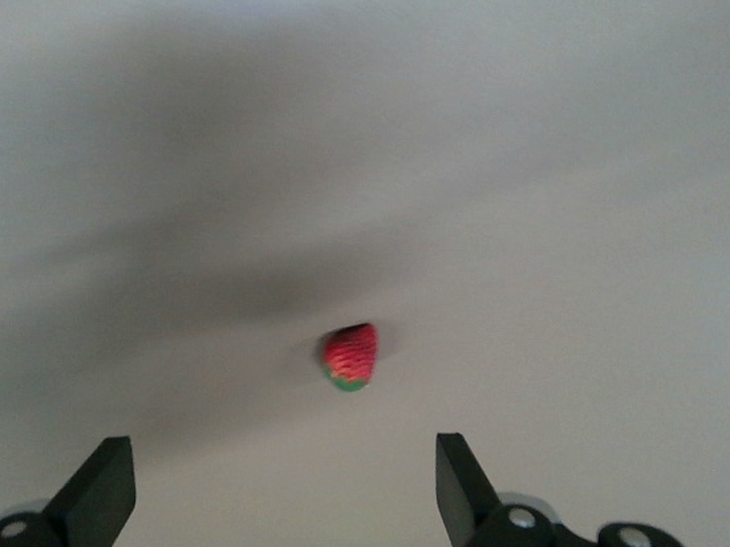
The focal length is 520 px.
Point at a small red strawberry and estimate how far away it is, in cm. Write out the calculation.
Position in the image: (352, 345)
Endpoints: (351, 327), (351, 390)
Apparent size = 390 − 327 = 63 px
Physical size ≈ 3.6 cm
Depth = focal length × physical size ÷ apparent size = 520 × 3.6 ÷ 63 = 29.7 cm
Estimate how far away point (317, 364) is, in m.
0.314
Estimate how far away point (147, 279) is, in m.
0.277
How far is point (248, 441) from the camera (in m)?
0.337
